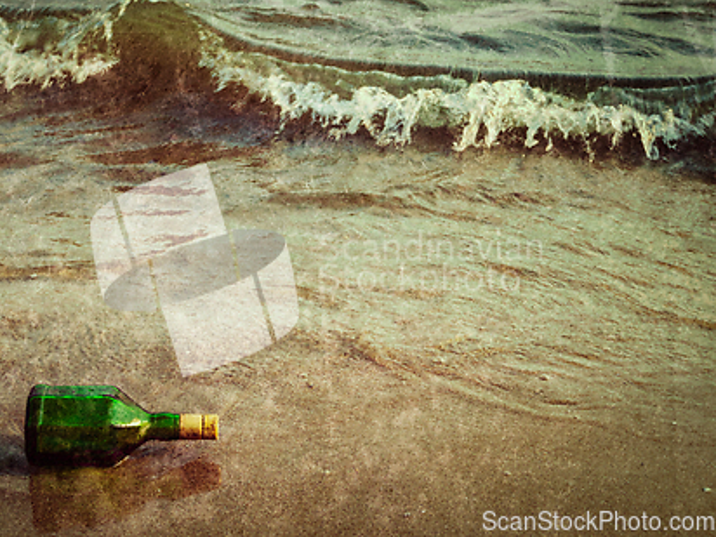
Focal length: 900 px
Query: How far from the bottle neck seen at (150, 428) is the green glass bottle seen at (99, 426), in meters? No need to be exact. Use a full sentence.
Result: The actual distance between the green glass bottle seen at (99, 426) and the bottle neck seen at (150, 428) is close to 0.06m.
Query: Checking: how far is the green glass bottle from my camera right now, in meters? No need to be exact. Use a full sentence.
Result: Seen from the camera, the green glass bottle lies at a depth of 1.08m.
Query: From this photo, how wide is the bottle neck, in meters? No need to be exact. Use a full sentence.
Result: Edge to edge, the bottle neck spans 0.03m.
